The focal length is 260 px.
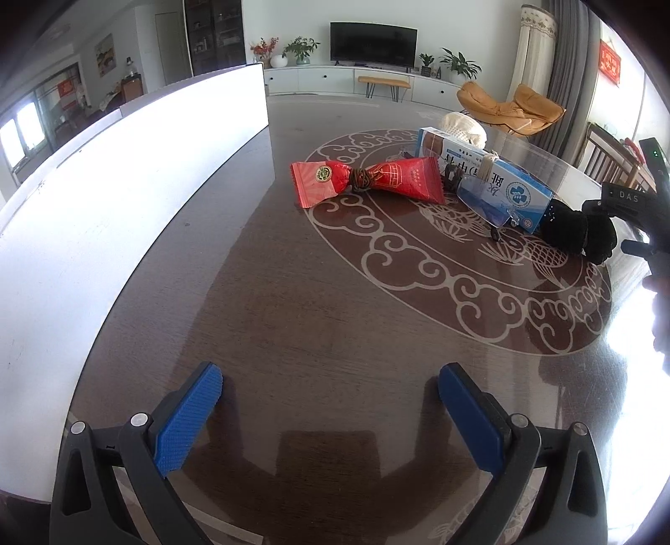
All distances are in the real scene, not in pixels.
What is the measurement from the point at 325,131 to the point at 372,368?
11.58 inches

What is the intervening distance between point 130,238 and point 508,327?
24.9cm

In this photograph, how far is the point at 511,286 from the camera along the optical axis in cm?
14.2

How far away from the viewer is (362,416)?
0.334 feet

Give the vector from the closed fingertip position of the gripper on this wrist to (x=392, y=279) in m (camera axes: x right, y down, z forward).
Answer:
(0.037, -0.041, 0.014)

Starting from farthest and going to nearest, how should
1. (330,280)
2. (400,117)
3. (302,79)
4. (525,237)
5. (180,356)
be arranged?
(302,79) > (400,117) > (525,237) > (330,280) > (180,356)

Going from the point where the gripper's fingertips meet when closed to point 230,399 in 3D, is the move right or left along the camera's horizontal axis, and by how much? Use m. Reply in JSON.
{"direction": "left", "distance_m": 0.044}

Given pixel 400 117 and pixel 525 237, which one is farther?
pixel 400 117

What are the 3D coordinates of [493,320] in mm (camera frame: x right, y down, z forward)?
(97, 17, 128)

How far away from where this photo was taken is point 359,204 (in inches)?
7.35

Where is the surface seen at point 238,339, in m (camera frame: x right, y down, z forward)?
(-0.045, 0.024, 0.123)

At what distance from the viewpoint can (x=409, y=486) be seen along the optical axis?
0.082m

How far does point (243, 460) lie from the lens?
0.293 ft

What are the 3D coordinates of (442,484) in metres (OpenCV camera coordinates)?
(0.050, 0.084, 0.081)

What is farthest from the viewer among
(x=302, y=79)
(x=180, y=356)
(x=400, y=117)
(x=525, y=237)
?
(x=302, y=79)

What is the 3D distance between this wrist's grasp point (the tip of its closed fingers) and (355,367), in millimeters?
20

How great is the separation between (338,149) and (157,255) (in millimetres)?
207

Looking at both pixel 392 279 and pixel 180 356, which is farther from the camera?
pixel 392 279

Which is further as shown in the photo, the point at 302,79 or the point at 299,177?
the point at 302,79

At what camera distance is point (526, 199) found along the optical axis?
0.158 metres

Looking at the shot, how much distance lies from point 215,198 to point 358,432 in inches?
8.01

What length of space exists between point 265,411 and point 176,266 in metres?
0.113

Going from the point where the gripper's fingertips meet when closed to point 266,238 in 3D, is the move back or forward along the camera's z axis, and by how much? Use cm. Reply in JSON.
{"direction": "forward", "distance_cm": 3.5}

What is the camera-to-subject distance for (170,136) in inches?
5.68

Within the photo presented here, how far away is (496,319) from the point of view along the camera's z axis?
12.8 cm

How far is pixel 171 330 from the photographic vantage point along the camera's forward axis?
0.410ft

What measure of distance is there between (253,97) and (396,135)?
0.188 meters
